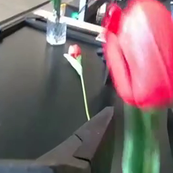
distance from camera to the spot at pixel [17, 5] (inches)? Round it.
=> around 137 inches
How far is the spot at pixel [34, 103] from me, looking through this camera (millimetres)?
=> around 517 millimetres
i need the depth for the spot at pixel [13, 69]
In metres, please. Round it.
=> around 0.62 metres
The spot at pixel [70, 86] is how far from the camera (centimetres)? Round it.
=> around 58 centimetres
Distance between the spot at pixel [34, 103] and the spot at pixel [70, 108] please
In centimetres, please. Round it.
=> around 8 centimetres
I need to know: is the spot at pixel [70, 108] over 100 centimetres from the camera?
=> no
